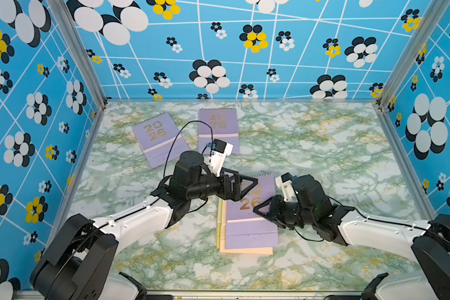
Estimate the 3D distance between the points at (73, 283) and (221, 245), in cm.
48.0
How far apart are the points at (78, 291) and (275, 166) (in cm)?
73.0
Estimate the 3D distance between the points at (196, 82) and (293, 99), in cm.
42.6
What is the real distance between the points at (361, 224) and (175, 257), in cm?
51.7
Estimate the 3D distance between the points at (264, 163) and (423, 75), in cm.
63.4
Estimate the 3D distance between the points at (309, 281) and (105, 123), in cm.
89.9
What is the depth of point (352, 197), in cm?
95.7
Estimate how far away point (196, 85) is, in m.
1.21
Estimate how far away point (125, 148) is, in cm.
108.4
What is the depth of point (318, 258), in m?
0.84
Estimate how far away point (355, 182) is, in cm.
98.9
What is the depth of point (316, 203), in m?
0.69
